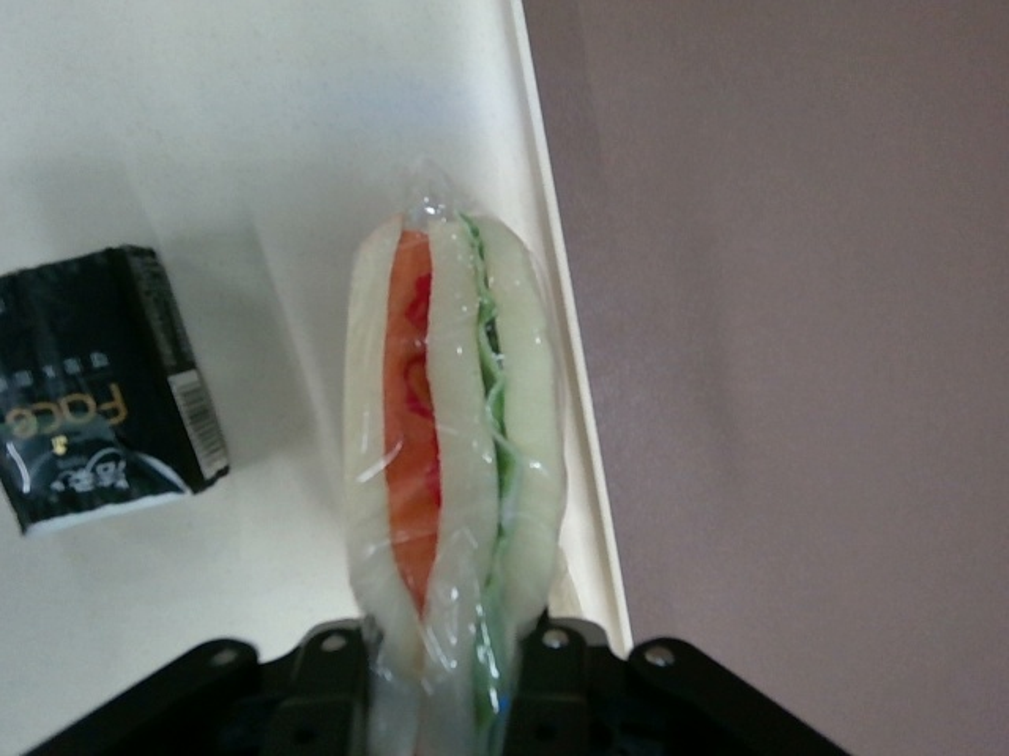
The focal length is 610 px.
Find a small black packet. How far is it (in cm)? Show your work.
Location: (101, 394)
Opposite edges: (63, 261), (124, 504)
Size in pixels = √((124 - 63)² + (504 - 261)²) = 251 px
Real size ≈ 6.8 cm
Depth = focal length · real size / size in pixels = 610 · 6.8 / 251 = 16.5 cm
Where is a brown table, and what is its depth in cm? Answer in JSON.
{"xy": [789, 314], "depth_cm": 21.3}
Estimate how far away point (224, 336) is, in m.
0.196
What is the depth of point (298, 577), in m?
0.210
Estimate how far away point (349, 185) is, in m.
0.192
